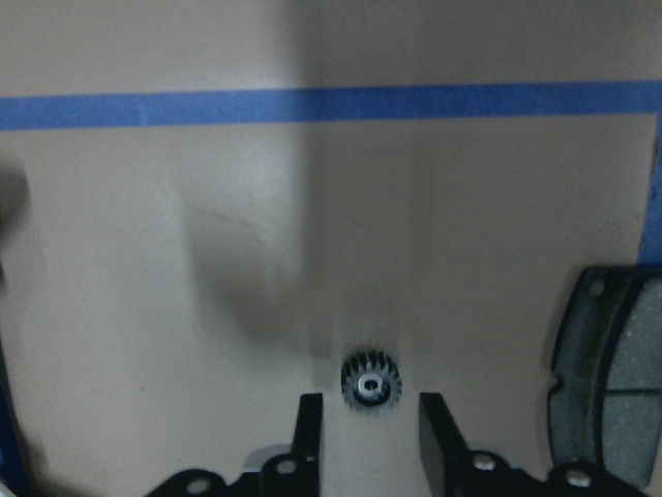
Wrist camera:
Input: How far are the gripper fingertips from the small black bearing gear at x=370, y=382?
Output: 2.5 cm
